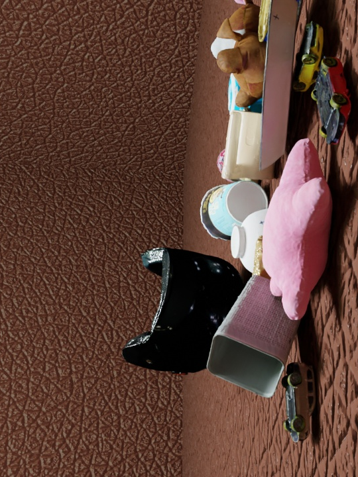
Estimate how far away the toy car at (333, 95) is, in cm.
64.3
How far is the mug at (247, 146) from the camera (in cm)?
97.6
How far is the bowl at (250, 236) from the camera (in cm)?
94.6
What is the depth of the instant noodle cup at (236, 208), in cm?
108.1
